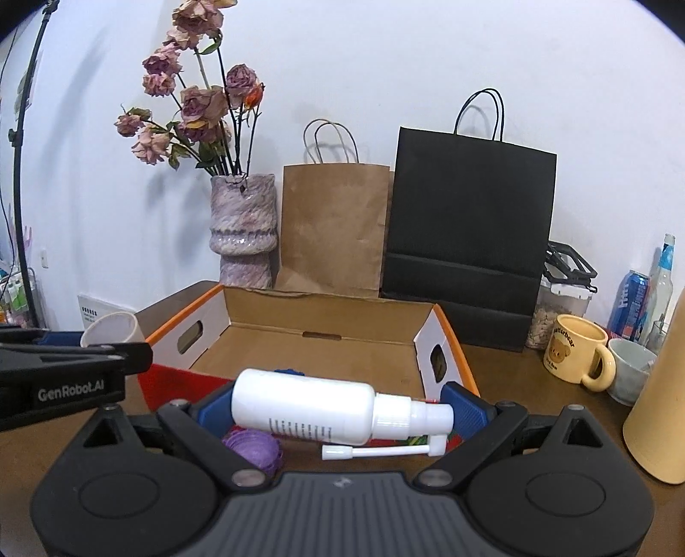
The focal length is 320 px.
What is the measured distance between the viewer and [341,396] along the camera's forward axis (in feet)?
0.384

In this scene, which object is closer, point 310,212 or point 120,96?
point 310,212

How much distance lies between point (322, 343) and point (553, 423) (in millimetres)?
405

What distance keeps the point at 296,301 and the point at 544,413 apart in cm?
38.2

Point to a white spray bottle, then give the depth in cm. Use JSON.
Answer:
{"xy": [326, 411], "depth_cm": 11.4}

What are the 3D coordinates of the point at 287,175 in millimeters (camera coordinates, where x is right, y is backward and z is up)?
(-108, -567, 257)

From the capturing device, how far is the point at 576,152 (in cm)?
42.8

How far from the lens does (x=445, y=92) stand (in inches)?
18.26

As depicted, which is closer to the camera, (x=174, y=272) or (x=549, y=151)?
(x=549, y=151)

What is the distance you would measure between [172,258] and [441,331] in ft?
2.329

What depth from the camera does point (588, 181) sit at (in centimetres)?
43.9

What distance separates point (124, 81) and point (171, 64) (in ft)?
1.858

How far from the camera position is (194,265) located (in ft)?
2.446

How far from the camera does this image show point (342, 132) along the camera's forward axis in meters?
0.544

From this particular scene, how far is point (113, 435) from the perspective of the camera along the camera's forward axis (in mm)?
67

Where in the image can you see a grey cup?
(629, 377)

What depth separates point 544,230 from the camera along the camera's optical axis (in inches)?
15.88

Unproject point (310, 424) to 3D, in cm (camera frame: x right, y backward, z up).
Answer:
(-1.3, -11.4, -4.3)

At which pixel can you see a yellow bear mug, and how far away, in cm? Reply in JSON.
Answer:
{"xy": [576, 358], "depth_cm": 37.3}

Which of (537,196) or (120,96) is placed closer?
(537,196)

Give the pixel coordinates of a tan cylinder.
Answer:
[659, 394]
